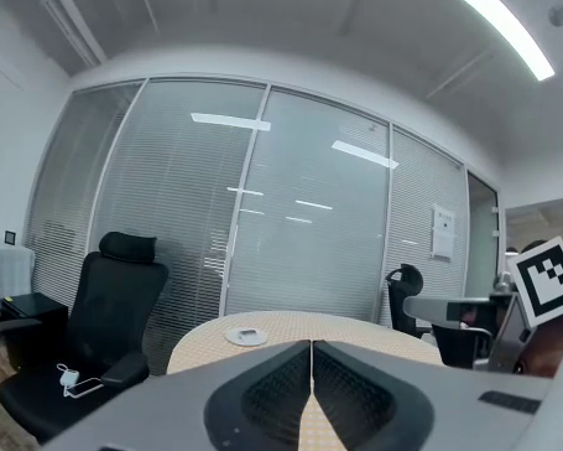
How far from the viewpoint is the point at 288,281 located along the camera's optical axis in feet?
3.759

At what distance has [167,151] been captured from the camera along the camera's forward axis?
1203 mm

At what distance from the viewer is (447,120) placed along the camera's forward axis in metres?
1.606

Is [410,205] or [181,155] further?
[410,205]

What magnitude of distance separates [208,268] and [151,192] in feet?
2.104

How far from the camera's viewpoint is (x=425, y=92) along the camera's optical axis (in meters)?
1.614

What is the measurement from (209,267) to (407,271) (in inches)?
47.57

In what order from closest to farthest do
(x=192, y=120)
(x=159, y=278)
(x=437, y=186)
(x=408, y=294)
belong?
(x=408, y=294) < (x=159, y=278) < (x=192, y=120) < (x=437, y=186)

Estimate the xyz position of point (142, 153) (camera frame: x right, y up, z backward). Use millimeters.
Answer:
(-990, 534, -1181)

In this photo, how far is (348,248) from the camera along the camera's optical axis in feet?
4.011

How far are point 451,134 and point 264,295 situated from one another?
260.5 cm

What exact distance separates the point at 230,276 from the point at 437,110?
107.79 inches

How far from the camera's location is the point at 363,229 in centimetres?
125.6

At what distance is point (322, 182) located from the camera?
1.276 metres

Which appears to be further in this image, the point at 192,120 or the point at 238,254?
the point at 192,120

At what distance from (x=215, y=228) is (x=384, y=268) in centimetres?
120.0

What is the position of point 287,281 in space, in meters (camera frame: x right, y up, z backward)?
(0.036, -0.357, -1.145)

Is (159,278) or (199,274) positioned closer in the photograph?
(159,278)

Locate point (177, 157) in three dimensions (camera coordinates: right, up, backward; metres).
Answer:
(-0.712, 0.470, -1.205)

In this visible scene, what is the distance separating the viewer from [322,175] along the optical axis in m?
1.285

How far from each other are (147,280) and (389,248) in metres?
1.548

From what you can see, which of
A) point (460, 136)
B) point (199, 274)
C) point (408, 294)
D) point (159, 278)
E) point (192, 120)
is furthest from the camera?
point (460, 136)

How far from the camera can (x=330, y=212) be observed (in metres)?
1.249
